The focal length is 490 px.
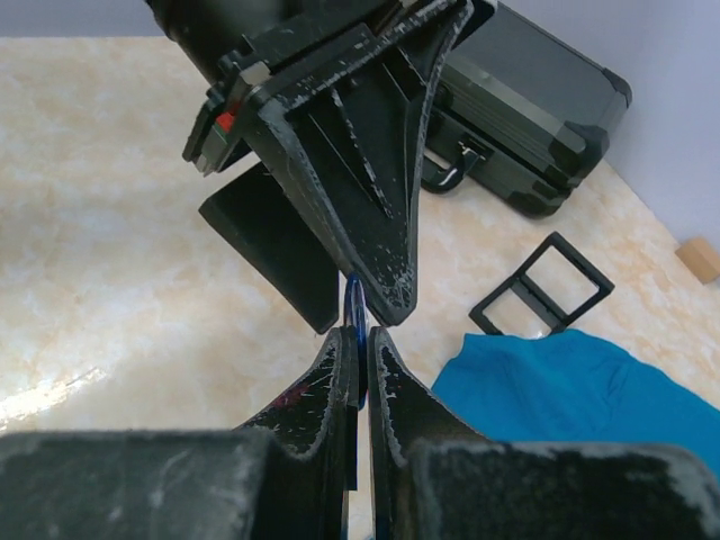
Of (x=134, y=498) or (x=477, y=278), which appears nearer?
(x=134, y=498)

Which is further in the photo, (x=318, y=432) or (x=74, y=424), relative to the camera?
(x=74, y=424)

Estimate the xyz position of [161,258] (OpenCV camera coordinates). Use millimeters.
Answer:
(-155, -9, 384)

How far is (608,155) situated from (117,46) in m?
0.605

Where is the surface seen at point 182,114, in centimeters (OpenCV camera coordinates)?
(-17.2, -15.2, 47.9)

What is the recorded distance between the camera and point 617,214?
1.920 feet

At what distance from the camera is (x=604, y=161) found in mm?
647

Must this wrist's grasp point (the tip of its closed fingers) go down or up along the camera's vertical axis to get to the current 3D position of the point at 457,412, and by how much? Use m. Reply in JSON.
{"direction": "down", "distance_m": 0.088}

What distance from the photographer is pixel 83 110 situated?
1.469ft

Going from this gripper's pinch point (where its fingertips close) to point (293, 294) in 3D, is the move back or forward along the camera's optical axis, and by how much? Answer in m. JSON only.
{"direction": "forward", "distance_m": 0.067}

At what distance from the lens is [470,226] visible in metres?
0.500

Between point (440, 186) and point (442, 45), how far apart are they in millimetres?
333

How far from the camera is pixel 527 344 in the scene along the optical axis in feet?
1.279

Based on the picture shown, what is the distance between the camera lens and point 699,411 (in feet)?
1.430

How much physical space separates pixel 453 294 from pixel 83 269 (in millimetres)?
300

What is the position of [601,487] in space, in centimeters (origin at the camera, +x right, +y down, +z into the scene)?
(1.6, 1.4, 3.1)

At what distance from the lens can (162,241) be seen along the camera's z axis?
1.289ft

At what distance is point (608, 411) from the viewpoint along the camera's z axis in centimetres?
40.9

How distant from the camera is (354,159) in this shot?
0.158 meters

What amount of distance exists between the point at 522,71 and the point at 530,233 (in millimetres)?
168

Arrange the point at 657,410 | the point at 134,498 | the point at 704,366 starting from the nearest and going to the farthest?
the point at 134,498 → the point at 657,410 → the point at 704,366

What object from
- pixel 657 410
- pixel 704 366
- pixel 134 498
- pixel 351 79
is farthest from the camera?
pixel 704 366

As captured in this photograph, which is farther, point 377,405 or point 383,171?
point 383,171

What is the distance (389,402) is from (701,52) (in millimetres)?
626

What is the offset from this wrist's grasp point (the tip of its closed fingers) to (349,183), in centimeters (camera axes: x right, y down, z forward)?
(-0.4, -5.0, 1.1)

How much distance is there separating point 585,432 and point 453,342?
12.9 cm

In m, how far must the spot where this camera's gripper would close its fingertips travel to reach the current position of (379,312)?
0.018
